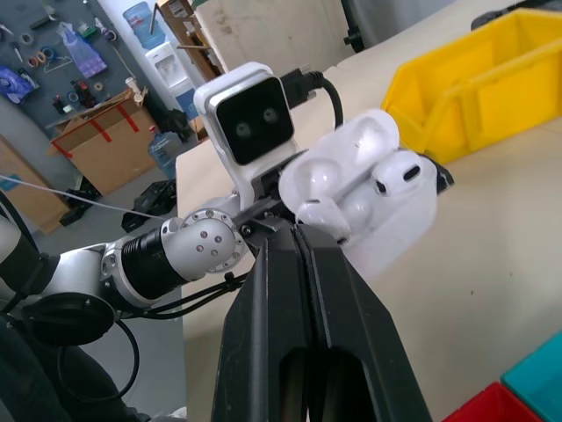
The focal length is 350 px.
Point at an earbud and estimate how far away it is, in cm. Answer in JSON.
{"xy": [397, 175], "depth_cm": 12.1}
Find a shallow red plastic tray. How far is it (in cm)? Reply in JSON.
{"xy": [496, 404], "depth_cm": 16.7}
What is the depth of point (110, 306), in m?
0.286
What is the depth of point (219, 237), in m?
0.276
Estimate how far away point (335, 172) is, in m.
0.129
